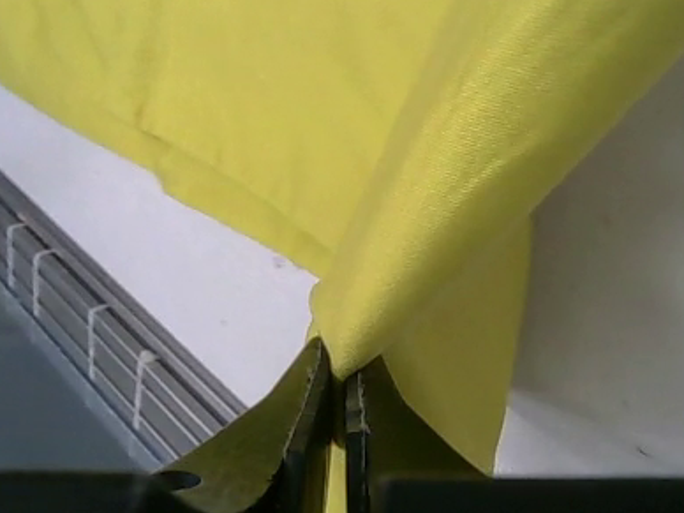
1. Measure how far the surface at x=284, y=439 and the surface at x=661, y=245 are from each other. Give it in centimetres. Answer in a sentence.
Going straight from the surface at x=284, y=439 to the surface at x=661, y=245 covers 16.9 centimeters.
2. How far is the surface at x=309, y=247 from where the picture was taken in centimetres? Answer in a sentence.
In camera coordinates, the surface at x=309, y=247 has a depth of 33.5 centimeters.
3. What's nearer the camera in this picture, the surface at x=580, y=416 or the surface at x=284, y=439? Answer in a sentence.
Of the surface at x=284, y=439 and the surface at x=580, y=416, the one nearer the lens is the surface at x=284, y=439.
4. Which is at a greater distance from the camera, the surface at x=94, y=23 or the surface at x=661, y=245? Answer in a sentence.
Depth comparison of the surface at x=94, y=23 and the surface at x=661, y=245: the farther is the surface at x=94, y=23.
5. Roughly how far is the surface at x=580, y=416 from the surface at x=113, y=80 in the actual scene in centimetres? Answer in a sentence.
The distance of the surface at x=580, y=416 from the surface at x=113, y=80 is about 33.4 centimeters.
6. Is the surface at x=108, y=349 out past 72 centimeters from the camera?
no
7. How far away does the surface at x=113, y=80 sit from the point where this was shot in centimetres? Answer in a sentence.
The surface at x=113, y=80 appears at a camera distance of 43.0 centimeters.
